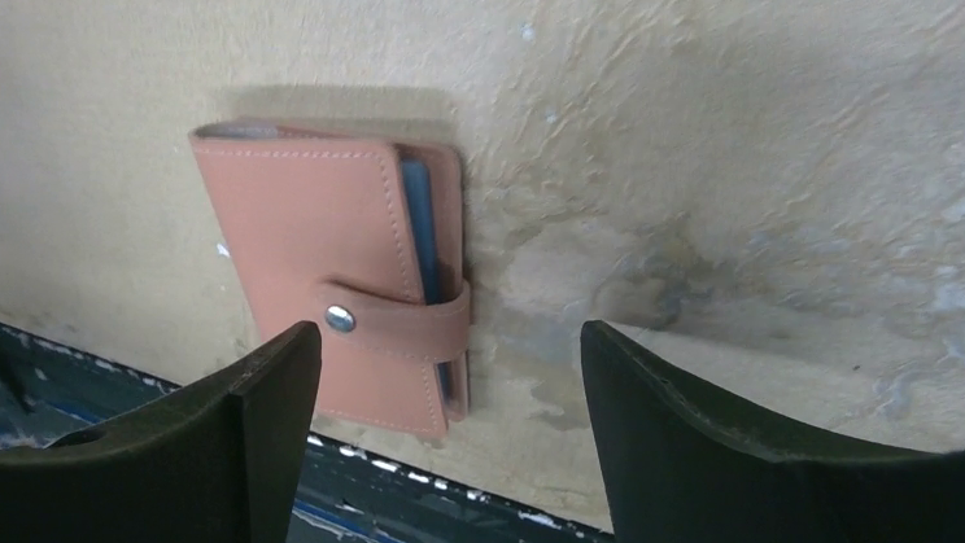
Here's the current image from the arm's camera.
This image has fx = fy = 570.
What is the fingertip distance to the tan card holder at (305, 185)? Answer: about 0.055 meters
